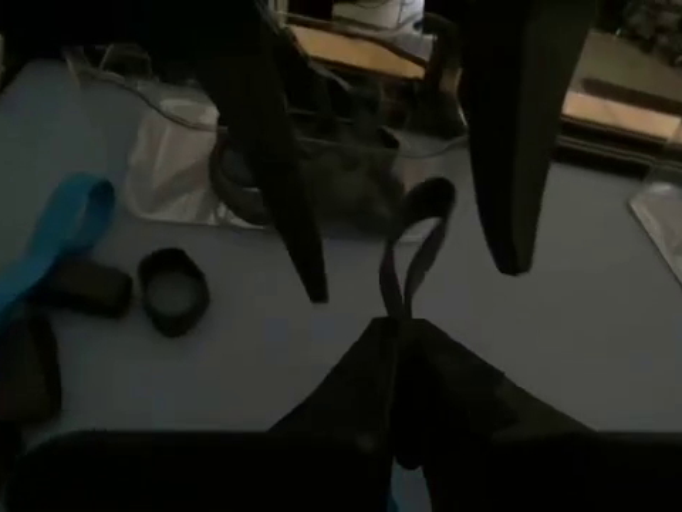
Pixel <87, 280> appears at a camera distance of 0.247 metres.
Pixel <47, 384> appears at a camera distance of 0.210 metres.
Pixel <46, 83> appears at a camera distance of 0.374 metres.
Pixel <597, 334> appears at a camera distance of 0.321 metres.
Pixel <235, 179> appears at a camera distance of 0.326 metres.
